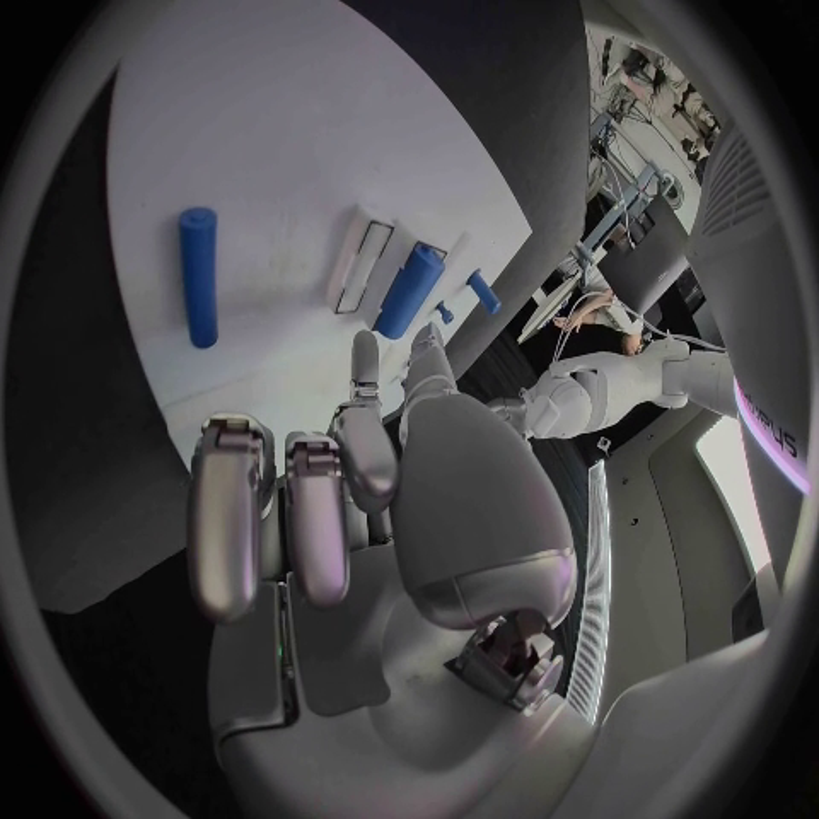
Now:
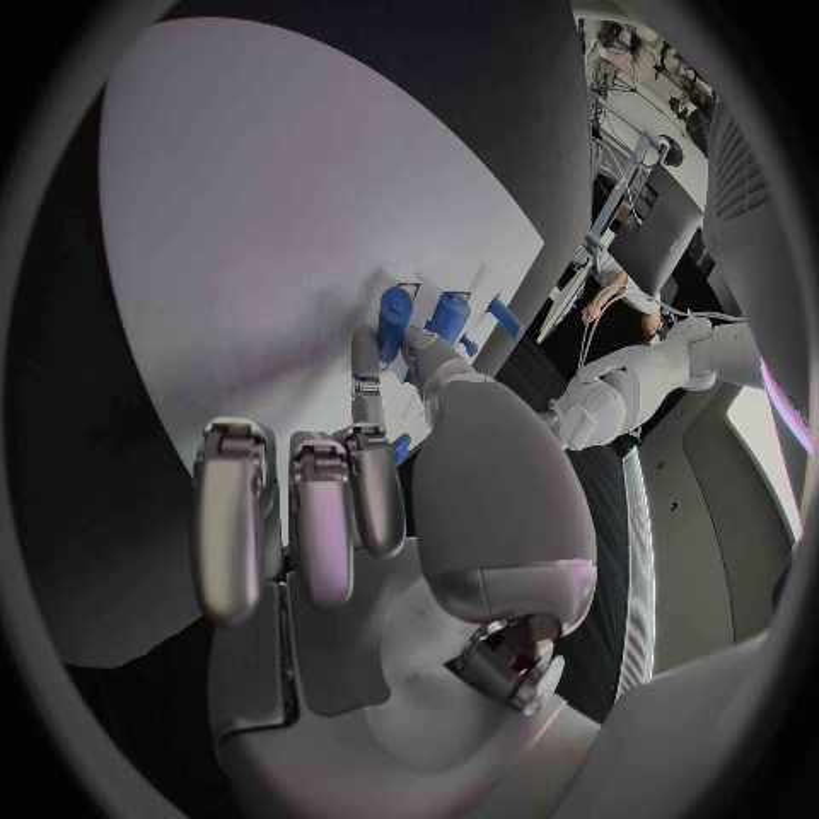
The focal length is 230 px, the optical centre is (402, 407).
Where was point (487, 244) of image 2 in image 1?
[471, 214]
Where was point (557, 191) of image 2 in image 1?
[550, 186]
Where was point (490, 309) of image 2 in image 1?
[470, 283]
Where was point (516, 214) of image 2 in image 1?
[504, 193]
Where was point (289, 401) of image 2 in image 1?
[255, 324]
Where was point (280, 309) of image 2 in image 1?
[257, 223]
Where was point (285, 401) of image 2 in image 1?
[252, 323]
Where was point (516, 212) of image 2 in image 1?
[504, 191]
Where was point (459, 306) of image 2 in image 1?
[434, 261]
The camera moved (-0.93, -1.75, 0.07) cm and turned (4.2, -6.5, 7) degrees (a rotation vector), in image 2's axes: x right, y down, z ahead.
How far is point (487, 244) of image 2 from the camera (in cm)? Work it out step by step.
In image 1: (471, 214)
Lens distortion: too large to triangulate
Depth ≈ 16.6 cm
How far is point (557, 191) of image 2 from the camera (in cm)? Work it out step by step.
In image 1: (550, 186)
Lens distortion: too large to triangulate
Depth ≈ 19.3 cm
